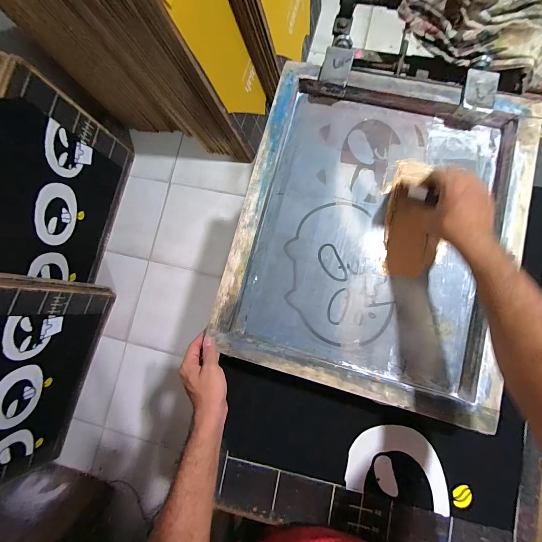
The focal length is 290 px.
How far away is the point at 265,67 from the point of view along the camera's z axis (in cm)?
112.2

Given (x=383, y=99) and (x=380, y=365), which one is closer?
(x=380, y=365)

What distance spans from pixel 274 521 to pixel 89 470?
124.9cm

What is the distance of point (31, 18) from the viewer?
3.023 feet

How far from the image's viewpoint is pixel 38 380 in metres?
1.140

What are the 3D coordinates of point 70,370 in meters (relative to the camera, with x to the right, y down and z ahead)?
(-0.885, 0.438, 1.262)

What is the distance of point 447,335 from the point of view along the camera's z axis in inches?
19.45

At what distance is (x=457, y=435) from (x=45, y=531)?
1590mm

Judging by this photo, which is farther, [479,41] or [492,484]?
[479,41]

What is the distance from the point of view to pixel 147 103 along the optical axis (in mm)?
1274

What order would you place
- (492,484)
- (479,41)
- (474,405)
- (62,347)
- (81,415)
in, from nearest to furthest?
(474,405), (492,484), (479,41), (62,347), (81,415)

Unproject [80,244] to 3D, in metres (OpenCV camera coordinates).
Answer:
(-0.857, -0.120, 1.287)

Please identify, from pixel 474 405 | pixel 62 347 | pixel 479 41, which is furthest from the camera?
pixel 62 347

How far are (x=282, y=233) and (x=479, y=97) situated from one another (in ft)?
1.380

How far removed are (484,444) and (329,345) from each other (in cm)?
31.5

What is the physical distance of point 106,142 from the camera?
129.7 cm

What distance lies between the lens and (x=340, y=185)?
0.552 meters

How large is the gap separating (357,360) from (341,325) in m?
0.064

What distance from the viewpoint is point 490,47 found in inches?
21.49

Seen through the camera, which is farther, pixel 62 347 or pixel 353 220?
pixel 62 347

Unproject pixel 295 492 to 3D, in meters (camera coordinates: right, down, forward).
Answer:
(0.045, 0.404, 0.523)

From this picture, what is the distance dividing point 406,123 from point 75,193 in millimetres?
1262

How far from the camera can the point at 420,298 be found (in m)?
0.505
